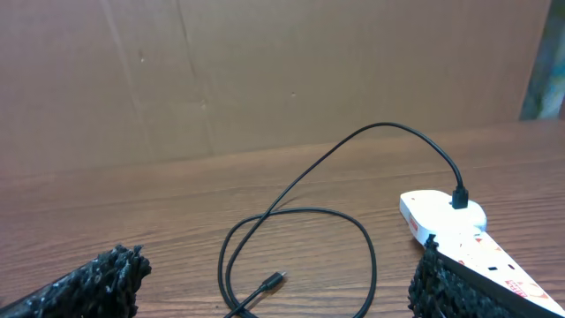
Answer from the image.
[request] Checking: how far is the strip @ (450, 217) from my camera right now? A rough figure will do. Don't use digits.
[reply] Eleven inches.
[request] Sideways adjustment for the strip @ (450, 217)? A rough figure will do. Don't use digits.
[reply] Seven inches to the right.
